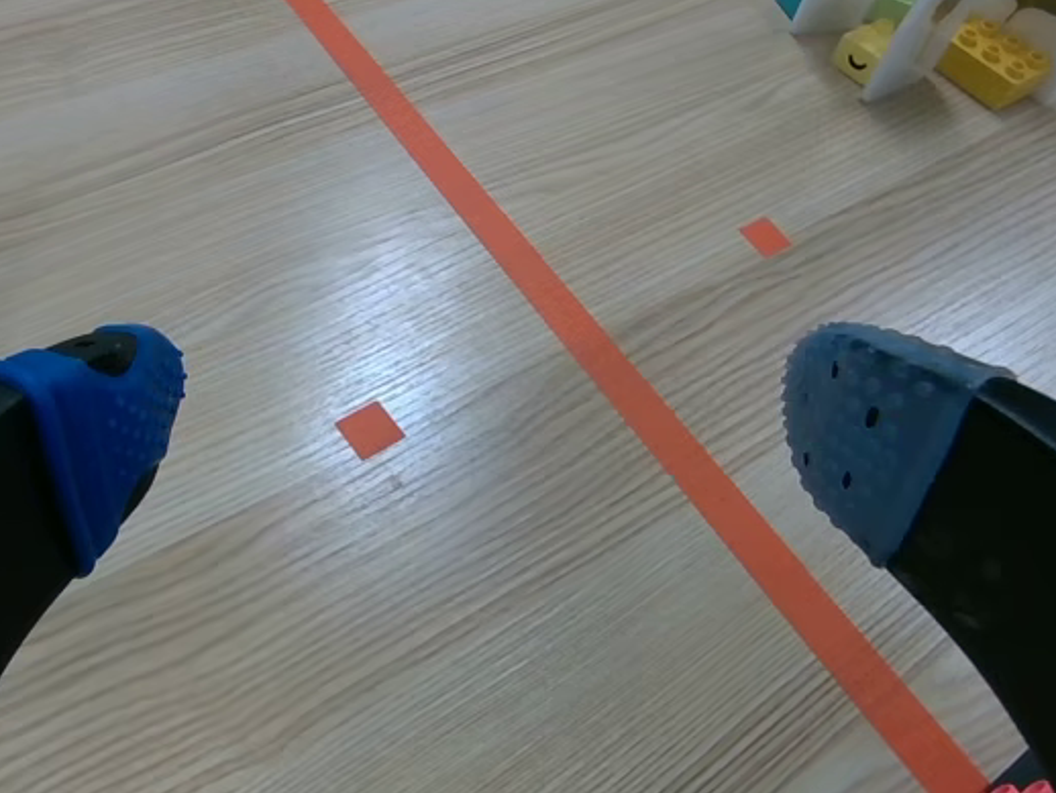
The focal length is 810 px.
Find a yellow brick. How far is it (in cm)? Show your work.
Location: (995, 56)
Opposite edges: (972, 96), (1012, 37)
Size in the image = sqrt((1012 - 972)^2 + (96 - 37)^2) = 71 px
Physical size ≈ 3.7 cm
Depth = focal length * physical size / size in the image = 810 * 3.7 / 71 = 42.2 cm
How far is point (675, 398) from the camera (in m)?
0.33
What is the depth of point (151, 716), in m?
0.25
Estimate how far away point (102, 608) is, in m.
0.27
